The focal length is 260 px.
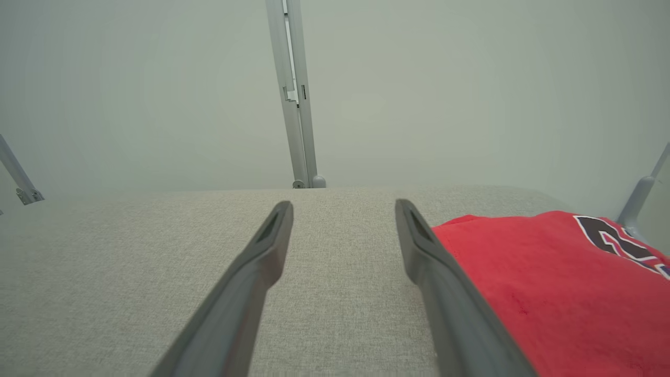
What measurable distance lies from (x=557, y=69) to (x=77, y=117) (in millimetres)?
1297

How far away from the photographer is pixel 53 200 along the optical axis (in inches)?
19.66

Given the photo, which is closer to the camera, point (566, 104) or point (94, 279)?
point (94, 279)

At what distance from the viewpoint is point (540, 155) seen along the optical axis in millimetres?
681

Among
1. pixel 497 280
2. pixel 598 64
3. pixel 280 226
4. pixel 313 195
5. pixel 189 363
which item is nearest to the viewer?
pixel 189 363

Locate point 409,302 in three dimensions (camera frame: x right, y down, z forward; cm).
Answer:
(6.9, 10.7, 23.9)

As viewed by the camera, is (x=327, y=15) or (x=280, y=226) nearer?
(x=280, y=226)

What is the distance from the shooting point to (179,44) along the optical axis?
62.6cm

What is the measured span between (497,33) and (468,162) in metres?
0.312

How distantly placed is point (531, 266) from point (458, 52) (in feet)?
1.827

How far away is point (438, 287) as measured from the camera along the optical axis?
0.235ft

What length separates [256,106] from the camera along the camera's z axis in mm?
684

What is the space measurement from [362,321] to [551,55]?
2.350 feet

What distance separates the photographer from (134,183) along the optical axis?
32.88 inches

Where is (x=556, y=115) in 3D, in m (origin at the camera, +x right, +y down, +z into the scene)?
(0.551, -0.179, 0.630)

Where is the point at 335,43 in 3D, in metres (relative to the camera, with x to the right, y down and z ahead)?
(0.000, -0.339, 0.606)

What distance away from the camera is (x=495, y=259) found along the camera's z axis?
0.206m

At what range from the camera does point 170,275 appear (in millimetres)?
285

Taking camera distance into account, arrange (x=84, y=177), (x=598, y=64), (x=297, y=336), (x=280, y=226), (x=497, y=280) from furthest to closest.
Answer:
(x=84, y=177) → (x=598, y=64) → (x=297, y=336) → (x=497, y=280) → (x=280, y=226)

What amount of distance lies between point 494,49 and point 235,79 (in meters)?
0.622

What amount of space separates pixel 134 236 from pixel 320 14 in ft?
1.870

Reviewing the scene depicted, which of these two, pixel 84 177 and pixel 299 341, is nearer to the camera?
pixel 299 341

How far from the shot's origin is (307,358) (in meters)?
0.203
